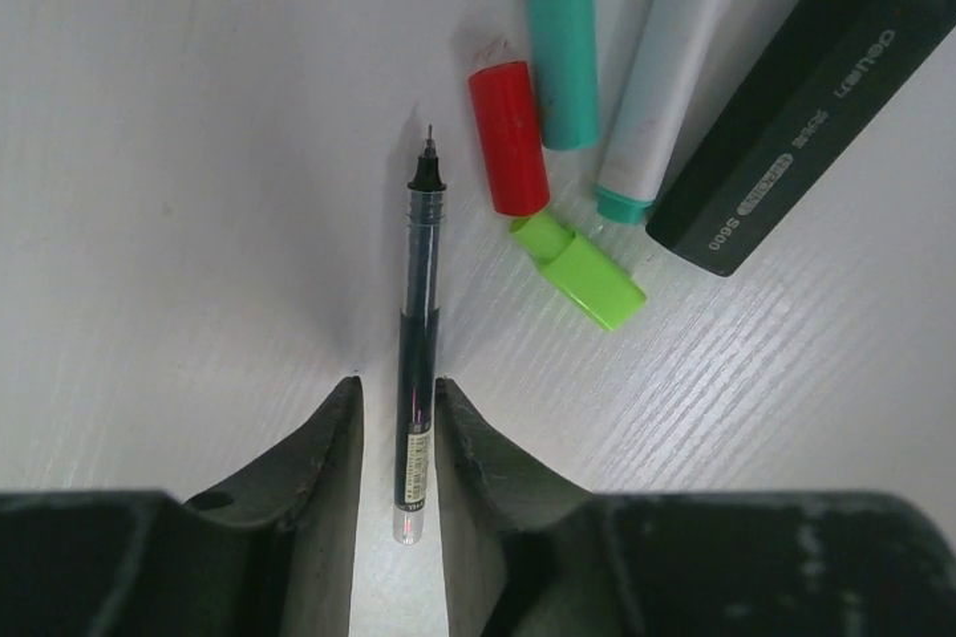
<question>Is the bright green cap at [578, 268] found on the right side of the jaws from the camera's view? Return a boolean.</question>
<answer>True</answer>
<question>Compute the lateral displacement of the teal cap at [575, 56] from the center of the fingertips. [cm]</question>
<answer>Just about 3.6 cm right.</answer>
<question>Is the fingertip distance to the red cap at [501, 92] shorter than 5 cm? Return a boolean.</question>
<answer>False</answer>
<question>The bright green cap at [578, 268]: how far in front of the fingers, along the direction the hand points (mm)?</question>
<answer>It's 10 mm.</answer>
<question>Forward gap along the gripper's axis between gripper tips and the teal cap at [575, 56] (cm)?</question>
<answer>That'd be 3.0 cm.</answer>
